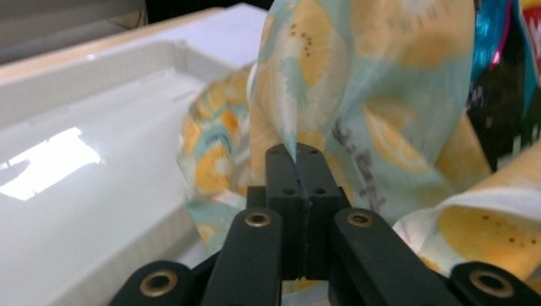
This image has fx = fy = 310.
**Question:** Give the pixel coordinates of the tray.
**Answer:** (x=65, y=157)

